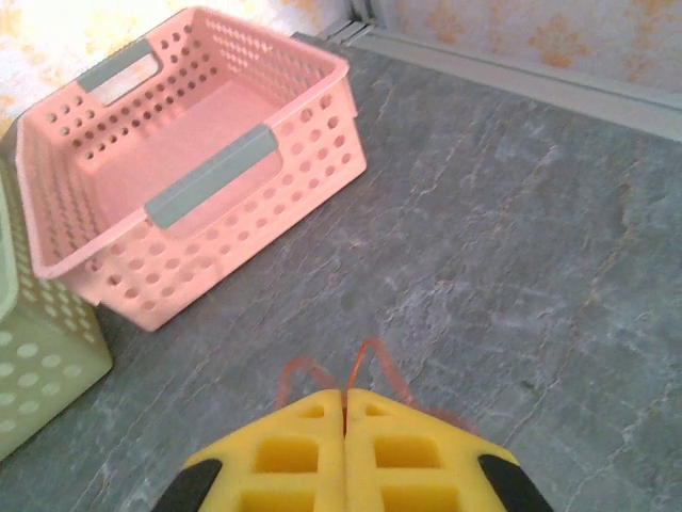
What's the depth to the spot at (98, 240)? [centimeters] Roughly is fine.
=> About 21 centimeters.
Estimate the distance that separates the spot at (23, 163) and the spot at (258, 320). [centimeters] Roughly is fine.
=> My estimate is 23 centimeters.
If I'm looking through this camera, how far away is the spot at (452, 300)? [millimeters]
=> 223 millimeters, roughly.
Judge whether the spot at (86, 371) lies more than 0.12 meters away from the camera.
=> Yes
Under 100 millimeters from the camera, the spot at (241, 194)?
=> No
